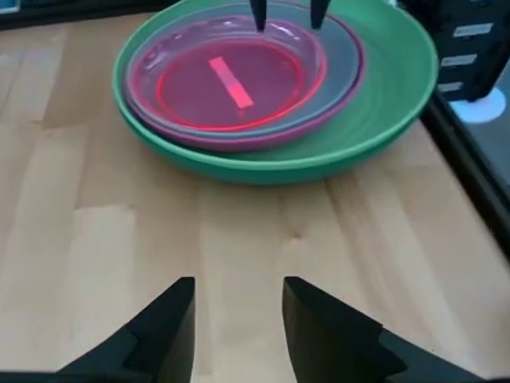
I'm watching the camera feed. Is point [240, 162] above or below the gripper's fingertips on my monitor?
above
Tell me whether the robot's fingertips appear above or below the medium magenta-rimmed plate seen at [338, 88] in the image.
below
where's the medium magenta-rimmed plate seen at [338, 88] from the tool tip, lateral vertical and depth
right by 3.5 inches, up by 2.0 inches, forward by 8.2 inches
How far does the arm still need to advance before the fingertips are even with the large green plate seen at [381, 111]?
8.1 inches
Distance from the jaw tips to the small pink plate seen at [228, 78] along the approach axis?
9.8 inches
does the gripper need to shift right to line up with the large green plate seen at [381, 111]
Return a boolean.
true
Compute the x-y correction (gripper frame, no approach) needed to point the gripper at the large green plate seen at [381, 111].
right by 4.8 inches, up by 1.4 inches
